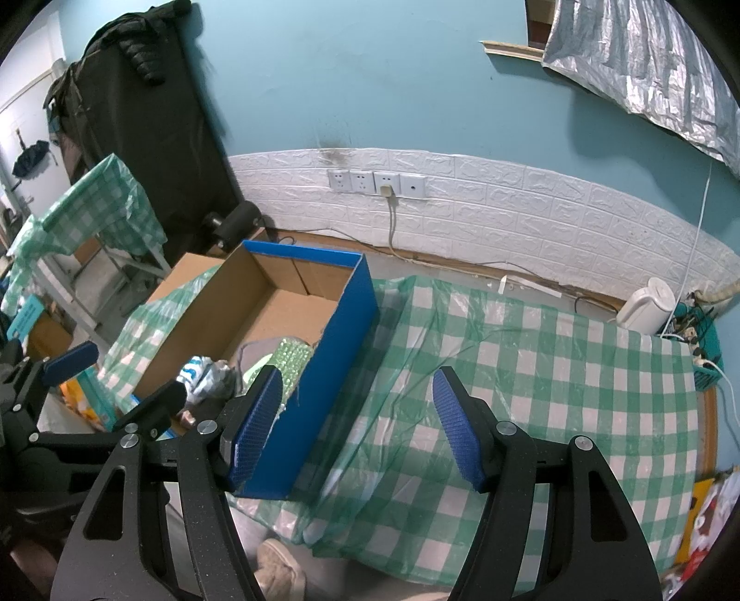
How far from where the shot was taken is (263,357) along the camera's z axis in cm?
39.1

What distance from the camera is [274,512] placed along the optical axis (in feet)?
0.852

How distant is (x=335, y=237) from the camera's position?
1138 mm

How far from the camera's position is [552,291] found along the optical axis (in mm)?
814

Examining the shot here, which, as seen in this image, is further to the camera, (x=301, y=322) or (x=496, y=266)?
(x=496, y=266)

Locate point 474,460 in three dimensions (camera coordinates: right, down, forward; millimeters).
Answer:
(34, 46, 68)

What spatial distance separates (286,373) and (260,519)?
0.192 m

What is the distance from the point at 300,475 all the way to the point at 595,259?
3.104 ft

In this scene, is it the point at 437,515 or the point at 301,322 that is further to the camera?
the point at 301,322

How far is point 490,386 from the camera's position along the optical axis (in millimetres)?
336

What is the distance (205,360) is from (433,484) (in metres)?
0.318

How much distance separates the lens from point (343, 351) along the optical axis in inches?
13.42

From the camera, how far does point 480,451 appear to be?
0.221ft

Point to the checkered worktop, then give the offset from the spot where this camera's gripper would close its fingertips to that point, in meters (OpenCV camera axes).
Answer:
(532, 392), offset (0.232, 0.089, 0.189)

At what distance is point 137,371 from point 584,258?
1.210 metres

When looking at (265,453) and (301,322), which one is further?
(301,322)

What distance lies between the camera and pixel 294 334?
0.436 m

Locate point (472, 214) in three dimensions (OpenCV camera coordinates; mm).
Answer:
(344, -256, 786)
